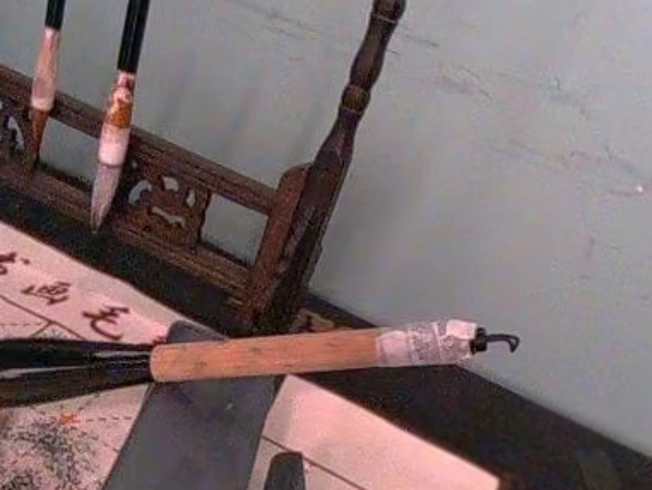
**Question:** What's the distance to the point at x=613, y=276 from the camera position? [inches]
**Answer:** 15.3 in

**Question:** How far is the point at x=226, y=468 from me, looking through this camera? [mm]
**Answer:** 232 mm

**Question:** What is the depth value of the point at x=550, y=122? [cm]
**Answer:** 37.4 cm

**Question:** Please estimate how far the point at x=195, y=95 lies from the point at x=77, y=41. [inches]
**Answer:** 3.7 in

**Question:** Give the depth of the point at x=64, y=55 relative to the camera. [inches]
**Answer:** 19.2 in

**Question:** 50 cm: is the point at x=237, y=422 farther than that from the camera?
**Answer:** no

